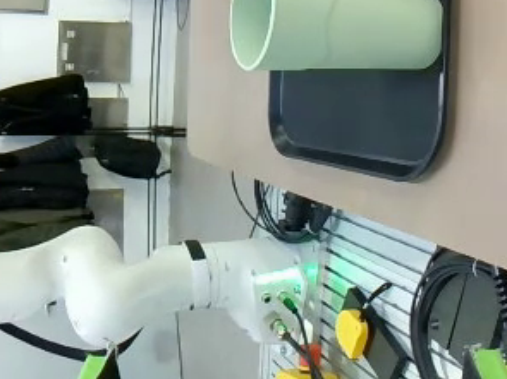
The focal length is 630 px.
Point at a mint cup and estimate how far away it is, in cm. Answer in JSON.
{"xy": [301, 18], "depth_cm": 41.9}
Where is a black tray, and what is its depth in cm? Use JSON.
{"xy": [373, 122], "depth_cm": 58.8}
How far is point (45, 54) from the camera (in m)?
3.958
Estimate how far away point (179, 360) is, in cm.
454.7
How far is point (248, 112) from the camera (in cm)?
87.8
